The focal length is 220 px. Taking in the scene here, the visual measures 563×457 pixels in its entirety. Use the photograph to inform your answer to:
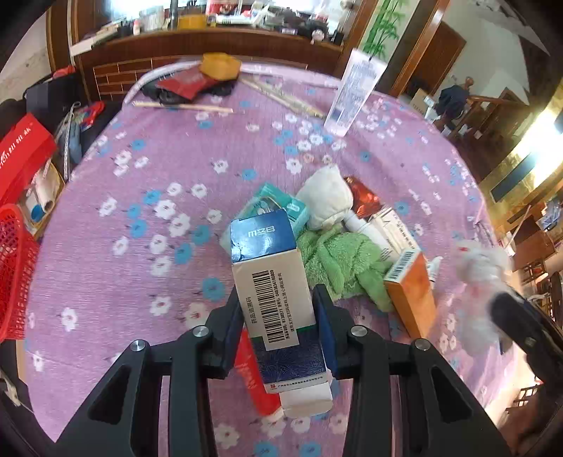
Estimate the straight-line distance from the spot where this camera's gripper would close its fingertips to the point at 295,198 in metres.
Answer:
0.099

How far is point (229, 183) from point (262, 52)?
64.1 centimetres

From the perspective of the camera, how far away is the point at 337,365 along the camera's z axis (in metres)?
0.065

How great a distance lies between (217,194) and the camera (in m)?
0.235

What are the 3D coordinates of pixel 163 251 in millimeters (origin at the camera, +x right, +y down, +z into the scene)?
(-115, 17, 191)

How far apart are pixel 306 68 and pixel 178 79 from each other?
0.561 metres

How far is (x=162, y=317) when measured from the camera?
0.533 feet

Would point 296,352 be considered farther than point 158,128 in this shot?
No

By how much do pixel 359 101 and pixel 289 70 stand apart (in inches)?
10.83

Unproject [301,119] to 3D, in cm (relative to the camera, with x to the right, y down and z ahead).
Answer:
(3.8, -20.6, 34.8)

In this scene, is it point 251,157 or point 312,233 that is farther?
point 251,157

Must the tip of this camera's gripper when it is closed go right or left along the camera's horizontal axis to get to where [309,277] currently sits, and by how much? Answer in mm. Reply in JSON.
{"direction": "right", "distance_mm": 25}

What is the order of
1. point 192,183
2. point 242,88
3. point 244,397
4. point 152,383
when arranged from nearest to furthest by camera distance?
point 152,383, point 244,397, point 192,183, point 242,88

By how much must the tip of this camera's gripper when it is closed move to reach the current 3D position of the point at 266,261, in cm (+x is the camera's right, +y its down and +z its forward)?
(-0.6, -2.2, -2.9)

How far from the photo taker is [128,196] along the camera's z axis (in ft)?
0.681

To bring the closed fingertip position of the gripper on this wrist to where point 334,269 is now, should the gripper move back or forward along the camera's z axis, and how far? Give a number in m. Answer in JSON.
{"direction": "forward", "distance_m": 0.038}

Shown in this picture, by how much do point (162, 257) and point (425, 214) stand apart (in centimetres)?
38.4

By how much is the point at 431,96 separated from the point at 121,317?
4344 mm

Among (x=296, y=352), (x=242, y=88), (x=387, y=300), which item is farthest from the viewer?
(x=242, y=88)

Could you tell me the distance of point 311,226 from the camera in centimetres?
20.4

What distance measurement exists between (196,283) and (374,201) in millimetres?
218

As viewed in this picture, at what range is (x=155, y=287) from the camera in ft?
0.568

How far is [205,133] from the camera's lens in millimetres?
281

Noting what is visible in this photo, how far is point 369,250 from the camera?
7.08 inches

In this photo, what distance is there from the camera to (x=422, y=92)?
2.286 metres

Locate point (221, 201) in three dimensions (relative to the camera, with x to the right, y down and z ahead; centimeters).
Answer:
(-6.5, -3.6, 23.2)

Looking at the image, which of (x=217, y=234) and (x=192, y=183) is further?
(x=192, y=183)
